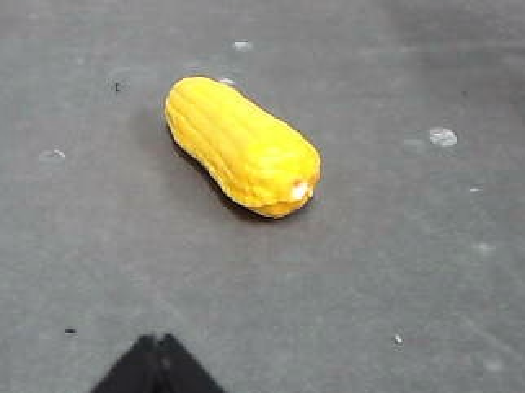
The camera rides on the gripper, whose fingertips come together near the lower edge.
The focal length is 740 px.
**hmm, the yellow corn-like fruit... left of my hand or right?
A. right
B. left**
A

